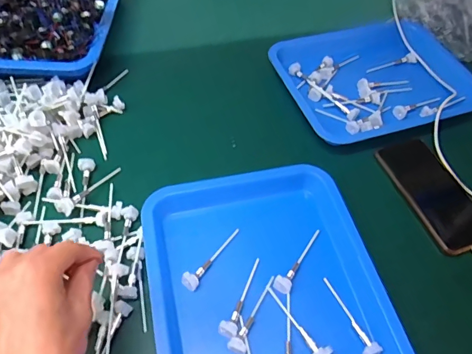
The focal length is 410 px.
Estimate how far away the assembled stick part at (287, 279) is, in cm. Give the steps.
Endpoints: (316, 230), (284, 294)
Physical size ≈ 7.8 cm
Size in pixels = √((316 - 284)² + (294 - 230)²) = 72 px
Distance = focal length × physical size / size in pixels = 410 × 7.8 / 72 = 44.4 cm
